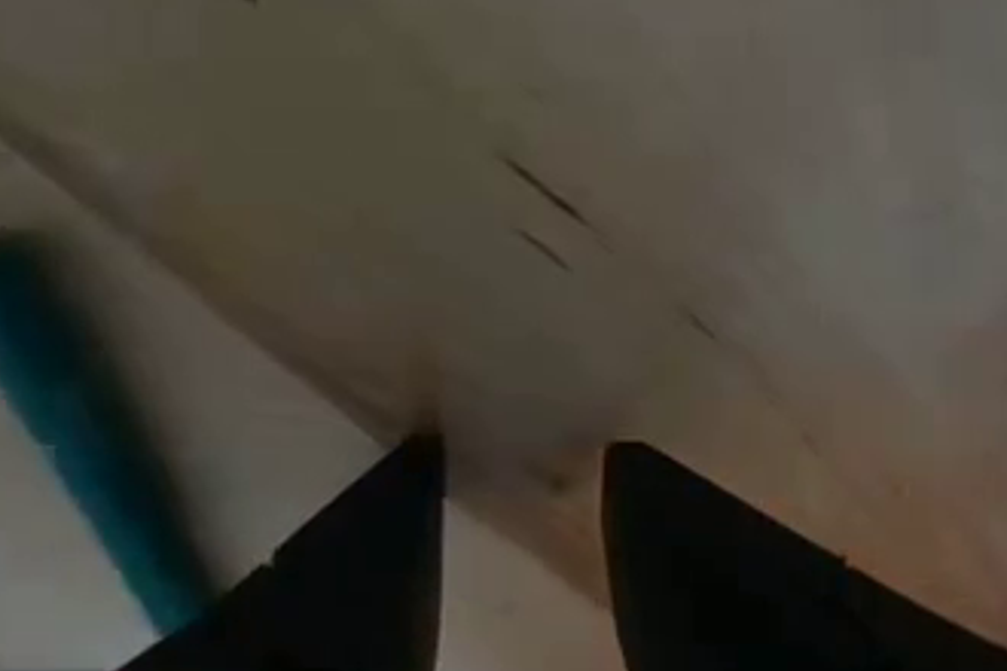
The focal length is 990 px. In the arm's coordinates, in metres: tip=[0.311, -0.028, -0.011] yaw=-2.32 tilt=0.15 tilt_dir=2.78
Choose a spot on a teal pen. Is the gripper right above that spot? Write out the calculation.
Teal pen: pixel (50, 388)
Spot straight below the gripper: (538, 472)
Gap right in the picture ≈ -0.050 m
Gap up in the picture ≈ 0.017 m
Picture right, in the arm's axes = (cos(yaw), sin(yaw)) = (cos(-2.32), sin(-2.32)) = (-0.681, -0.732)
Picture up, in the arm's axes = (-sin(yaw), cos(yaw)) = (0.732, -0.681)
Move = gap right × picture right + gap up × picture up = -0.050 × (-0.681, -0.732) + 0.017 × (0.732, -0.681) = (0.046, 0.025) m
New position = tip + move = (0.311, -0.028) + (0.046, 0.025) = (0.357, -0.003) m
Length of the move = √(0.046² + 0.025²) = 0.052 m
Lined up (within 0.02 m)? 0.052 ≥ 0.02, so no
